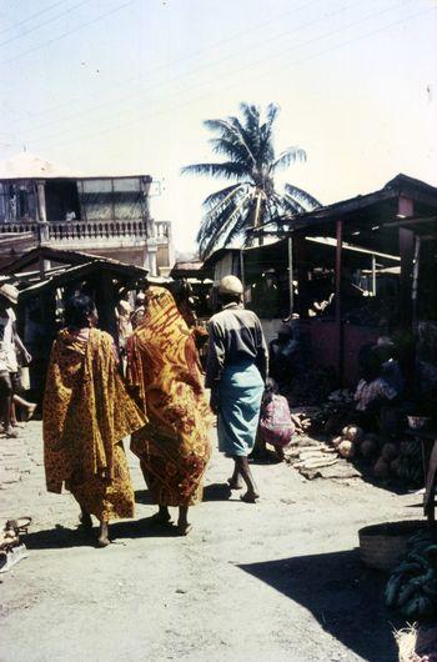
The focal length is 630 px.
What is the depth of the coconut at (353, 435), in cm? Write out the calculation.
Edge pixels: (342, 433), (362, 433)
Physical size ≈ 24.3 cm
Apparent size = 362 - 342 = 20 px
Depth = focal length · physical size / apparent size = 630 · 24.3 / 20 = 765.5 cm
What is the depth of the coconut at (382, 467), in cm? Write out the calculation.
Edge pixels: (381, 455), (381, 478)
Physical size ≈ 22.8 cm
Apparent size = 478 - 455 = 23 px
Depth = focal length · physical size / apparent size = 630 · 22.8 / 23 = 624.5 cm
